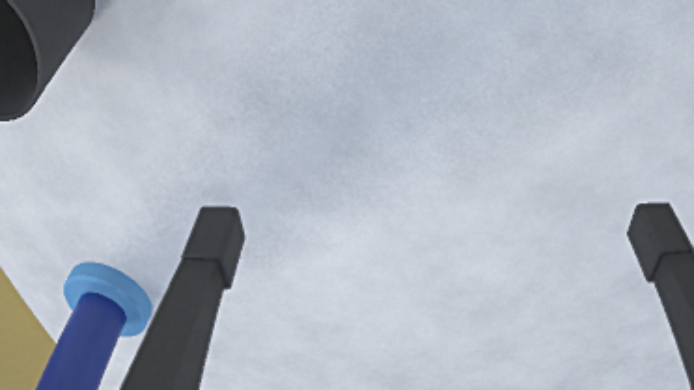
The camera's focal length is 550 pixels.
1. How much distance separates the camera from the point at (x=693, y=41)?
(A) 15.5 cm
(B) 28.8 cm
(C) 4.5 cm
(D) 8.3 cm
B
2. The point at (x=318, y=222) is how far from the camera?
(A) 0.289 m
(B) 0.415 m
B
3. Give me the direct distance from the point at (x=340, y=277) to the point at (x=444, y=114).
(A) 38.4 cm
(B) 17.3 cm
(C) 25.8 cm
B
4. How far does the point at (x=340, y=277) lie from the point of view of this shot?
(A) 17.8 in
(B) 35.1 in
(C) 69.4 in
A
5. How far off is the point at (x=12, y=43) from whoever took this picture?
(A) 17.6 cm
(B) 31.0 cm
B
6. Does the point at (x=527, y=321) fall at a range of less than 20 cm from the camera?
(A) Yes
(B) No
B
